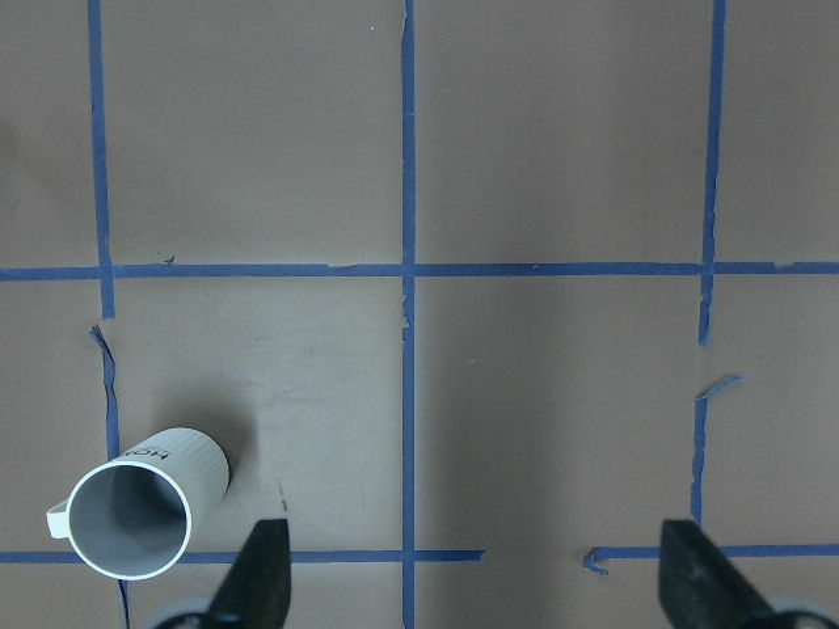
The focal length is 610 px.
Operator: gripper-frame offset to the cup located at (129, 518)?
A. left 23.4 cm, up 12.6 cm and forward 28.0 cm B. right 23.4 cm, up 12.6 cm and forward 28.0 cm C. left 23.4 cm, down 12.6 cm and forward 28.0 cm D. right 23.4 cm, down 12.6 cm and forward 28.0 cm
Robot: C
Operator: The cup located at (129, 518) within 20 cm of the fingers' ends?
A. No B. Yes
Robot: A
